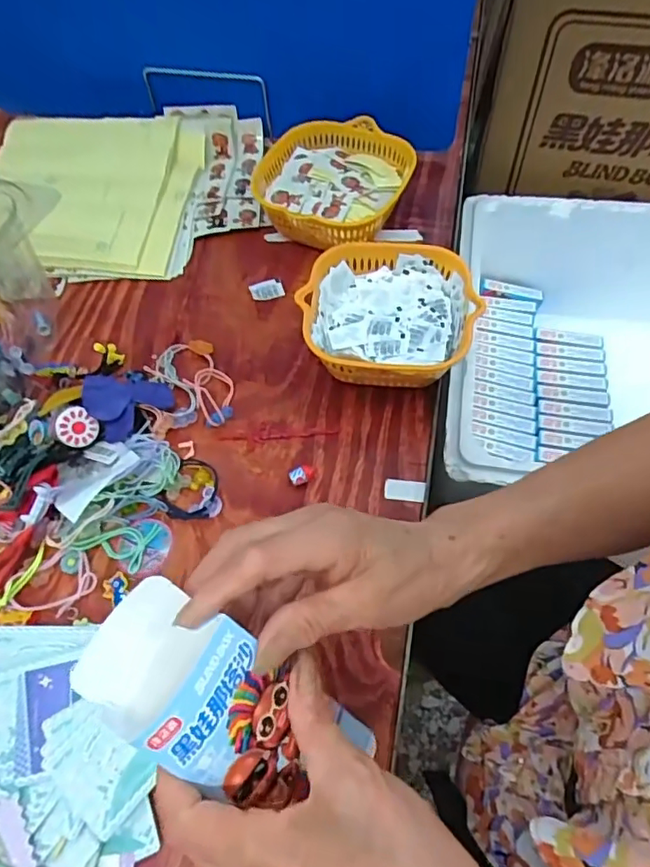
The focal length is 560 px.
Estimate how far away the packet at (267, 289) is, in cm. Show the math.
Edge pixels: (250, 294), (283, 287)
Physical span ≈ 3.4 cm
Span in the image = √((283 - 250)² + (294 - 287)²) = 34 px
Depth = focal length × physical span / span in the image = 560 × 3.4 / 34 = 56.0 cm
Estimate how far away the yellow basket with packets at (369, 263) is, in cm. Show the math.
Edge pixels: (295, 304), (485, 304)
Physical span ≈ 16.6 cm
Span in the image = 485 - 295 = 190 px
Depth = focal length × physical span / span in the image = 560 × 16.6 / 190 = 48.9 cm
